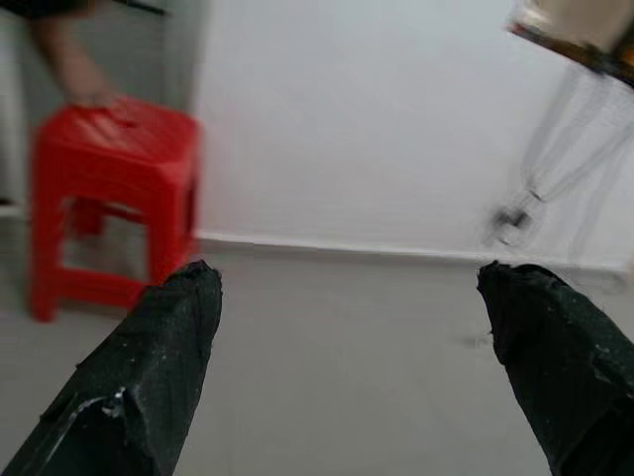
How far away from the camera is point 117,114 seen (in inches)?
32.84

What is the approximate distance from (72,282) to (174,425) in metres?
0.937

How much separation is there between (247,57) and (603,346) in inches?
36.19

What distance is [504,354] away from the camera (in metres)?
0.089

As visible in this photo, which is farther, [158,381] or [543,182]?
[543,182]

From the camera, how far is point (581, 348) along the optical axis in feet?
0.225

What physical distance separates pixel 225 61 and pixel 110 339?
901 mm

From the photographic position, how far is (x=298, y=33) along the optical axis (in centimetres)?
86.2

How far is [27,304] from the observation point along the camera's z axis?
2.906ft

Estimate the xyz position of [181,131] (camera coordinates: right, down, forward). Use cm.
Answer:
(-28.7, -21.6, 85.4)

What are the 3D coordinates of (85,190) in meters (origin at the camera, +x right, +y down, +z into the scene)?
(-0.451, -0.084, 0.785)

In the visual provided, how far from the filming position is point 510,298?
0.089 metres

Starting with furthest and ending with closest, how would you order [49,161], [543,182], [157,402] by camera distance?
[543,182], [49,161], [157,402]

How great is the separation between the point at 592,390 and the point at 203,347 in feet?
0.237

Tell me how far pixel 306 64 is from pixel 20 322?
0.832 m

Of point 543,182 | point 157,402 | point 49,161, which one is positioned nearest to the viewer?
point 157,402

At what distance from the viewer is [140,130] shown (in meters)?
0.819

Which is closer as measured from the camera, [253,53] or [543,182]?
[253,53]

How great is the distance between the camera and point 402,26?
0.901m

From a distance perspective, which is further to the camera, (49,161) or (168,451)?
(49,161)

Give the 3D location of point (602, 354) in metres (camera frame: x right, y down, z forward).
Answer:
(0.046, 0.019, 0.065)

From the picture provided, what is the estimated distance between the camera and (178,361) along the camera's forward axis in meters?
0.072
